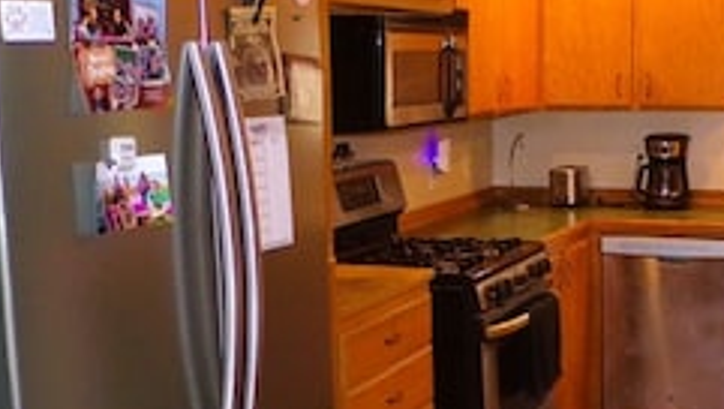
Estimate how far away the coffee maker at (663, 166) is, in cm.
545.3
